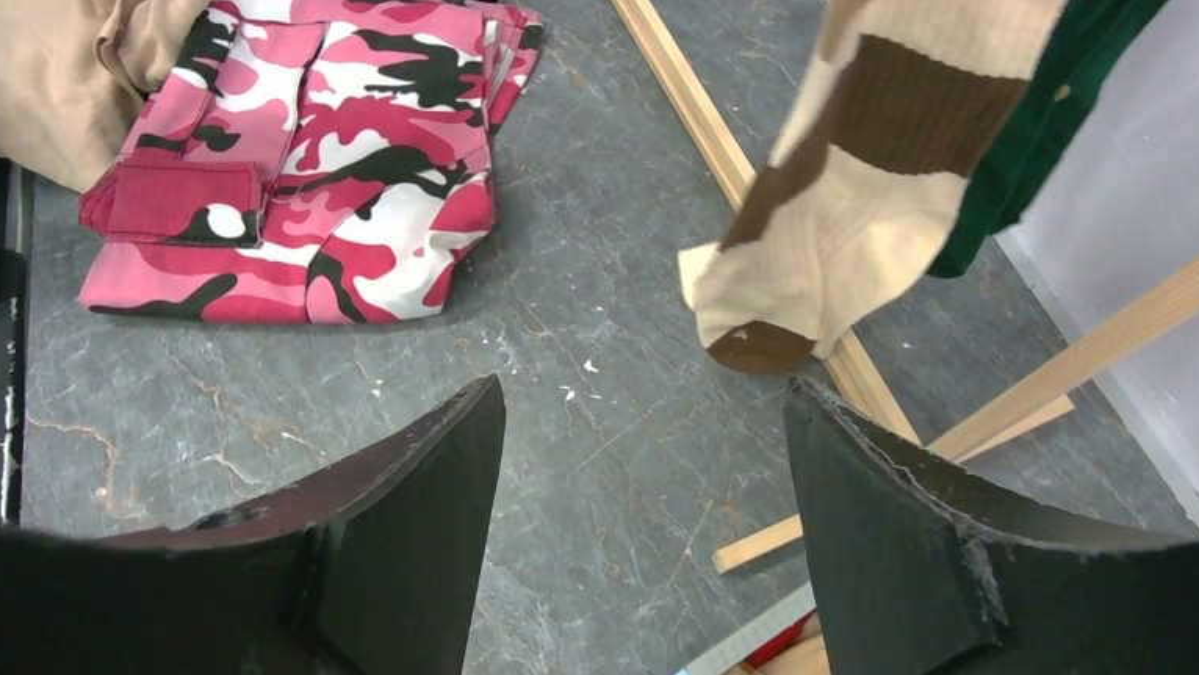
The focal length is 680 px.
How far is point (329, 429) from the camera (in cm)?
43.8
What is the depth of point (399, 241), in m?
0.466
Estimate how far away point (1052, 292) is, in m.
0.535
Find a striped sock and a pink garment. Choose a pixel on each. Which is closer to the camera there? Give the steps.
Striped sock: pixel (946, 2), depth ≈ 22.5 cm
Pink garment: pixel (287, 205), depth ≈ 47.4 cm
Depths: 22.5 < 47.4
Answer: striped sock
